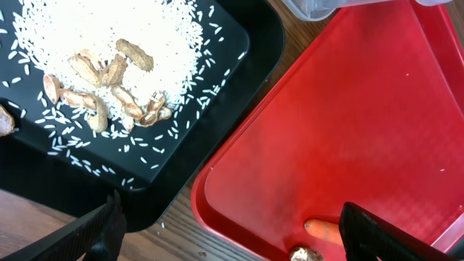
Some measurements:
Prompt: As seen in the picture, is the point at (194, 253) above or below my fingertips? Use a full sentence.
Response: In the picture, the point at (194, 253) is below the fingertips.

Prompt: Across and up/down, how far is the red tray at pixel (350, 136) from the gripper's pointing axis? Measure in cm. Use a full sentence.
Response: The alignment correction needed for the red tray at pixel (350, 136) in the gripper frame is 12.6 cm right and 4.3 cm down.

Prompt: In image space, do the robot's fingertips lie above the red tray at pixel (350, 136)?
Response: No.

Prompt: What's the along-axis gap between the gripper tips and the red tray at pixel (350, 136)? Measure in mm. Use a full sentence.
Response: The axial distance from the jaws to the red tray at pixel (350, 136) is 151 mm.

